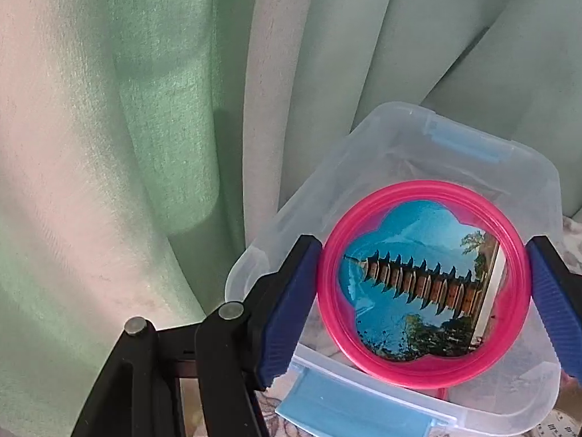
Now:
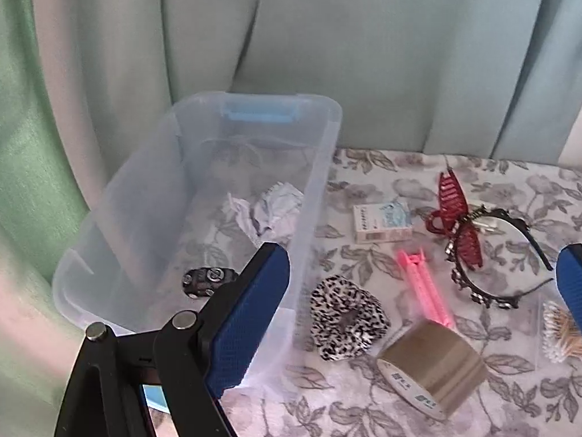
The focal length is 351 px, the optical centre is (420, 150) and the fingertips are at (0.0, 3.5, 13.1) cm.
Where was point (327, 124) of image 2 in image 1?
[547, 183]
